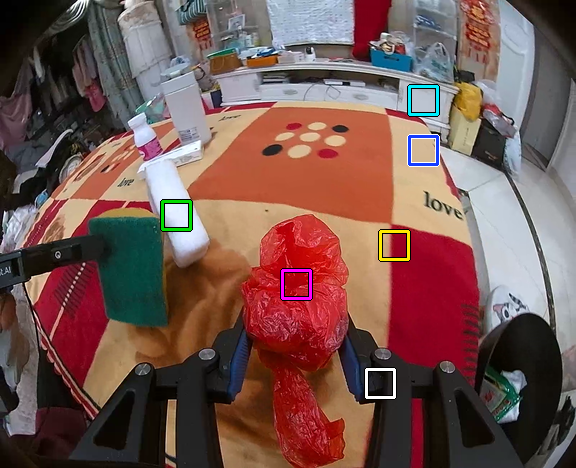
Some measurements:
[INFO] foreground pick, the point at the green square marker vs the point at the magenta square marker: the point at the magenta square marker
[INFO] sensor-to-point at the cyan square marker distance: 1.052 m
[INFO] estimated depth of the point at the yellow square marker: 0.187 m
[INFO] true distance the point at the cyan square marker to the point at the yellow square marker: 1.606 m
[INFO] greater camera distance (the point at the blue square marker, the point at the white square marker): the point at the blue square marker
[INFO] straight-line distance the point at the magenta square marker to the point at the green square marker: 0.113 m
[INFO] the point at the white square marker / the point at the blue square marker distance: 0.358 m
